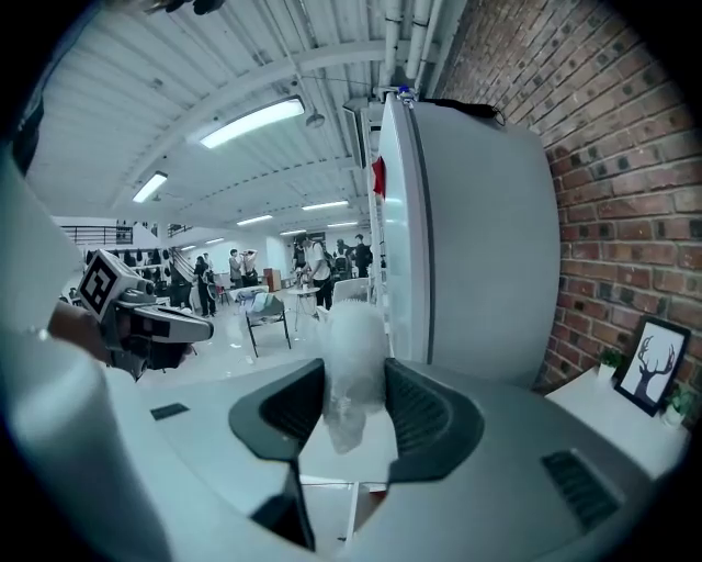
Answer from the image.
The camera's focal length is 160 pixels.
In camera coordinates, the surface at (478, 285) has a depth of thirty-five centimetres.
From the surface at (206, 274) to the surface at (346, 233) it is three hundred sixty-four centimetres.
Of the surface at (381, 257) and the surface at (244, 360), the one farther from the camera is the surface at (244, 360).
